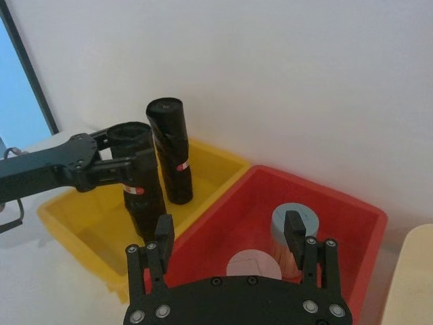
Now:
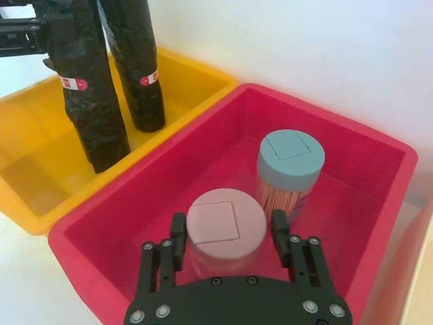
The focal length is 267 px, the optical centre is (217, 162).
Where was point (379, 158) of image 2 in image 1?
[360, 219]
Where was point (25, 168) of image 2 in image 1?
[86, 238]
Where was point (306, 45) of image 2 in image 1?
[297, 139]
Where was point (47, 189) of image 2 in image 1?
[106, 255]
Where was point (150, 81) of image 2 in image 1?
[184, 167]
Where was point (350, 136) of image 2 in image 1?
[336, 203]
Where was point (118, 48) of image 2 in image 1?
[162, 147]
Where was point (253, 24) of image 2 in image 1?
[257, 124]
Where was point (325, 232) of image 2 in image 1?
hidden
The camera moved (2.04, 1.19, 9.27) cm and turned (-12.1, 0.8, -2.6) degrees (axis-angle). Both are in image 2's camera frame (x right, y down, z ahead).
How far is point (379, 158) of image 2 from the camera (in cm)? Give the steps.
Match in image 1: (360, 219)
Lens distortion: small
With the camera's turn undone = (360, 219) rotated by (12.1, -0.8, 2.6) degrees = (350, 168)
Shift in x = 350 - 379 = -29 px
Pixels from centre = 350 - 217 = 133 px
Depth = (focal length × move right - pixels from centre × move ahead) / shift = (267 × 2.04 - 133 × 9.27) / (-29) = (544.68 - 1232.91) / (-29) = -688.23 / (-29) = 23.7 cm
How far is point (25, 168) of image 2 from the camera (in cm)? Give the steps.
Match in image 1: (86, 238)
Lens distortion: small
With the camera's turn undone = (86, 238) rotated by (12.1, -0.8, 2.6) degrees = (84, 174)
Shift in x = 84 - 25 = 59 px
Pixels from centre = 84 - 217 = -133 px
Depth = (focal length × move right - pixels from centre × move ahead) / shift = (267 × 2.04 - (-133) × 9.27) / 59 = (544.68 - (-1232.91)) / 59 = 1777.59 / 59 = 30.1 cm
